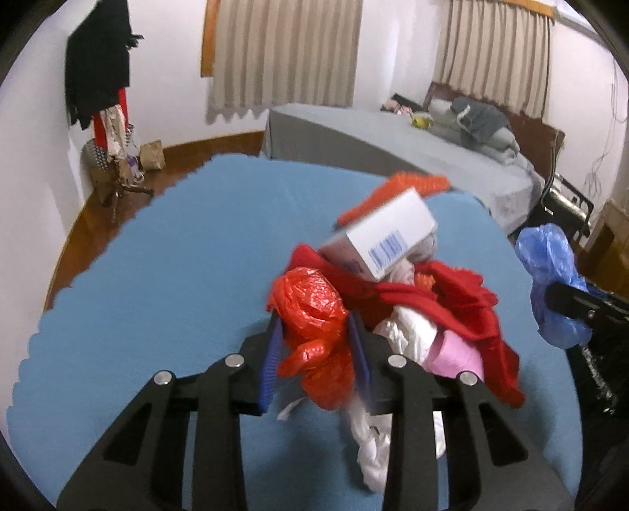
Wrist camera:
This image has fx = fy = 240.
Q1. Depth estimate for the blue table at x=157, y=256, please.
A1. 22.5 cm

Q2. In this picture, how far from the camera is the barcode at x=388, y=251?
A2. 12.7 cm

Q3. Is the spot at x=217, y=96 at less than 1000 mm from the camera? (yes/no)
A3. no

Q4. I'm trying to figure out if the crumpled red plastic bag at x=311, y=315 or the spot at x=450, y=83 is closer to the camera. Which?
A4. the crumpled red plastic bag at x=311, y=315

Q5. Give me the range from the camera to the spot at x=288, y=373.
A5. 10.6 cm

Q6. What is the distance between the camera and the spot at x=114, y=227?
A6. 108.7 cm

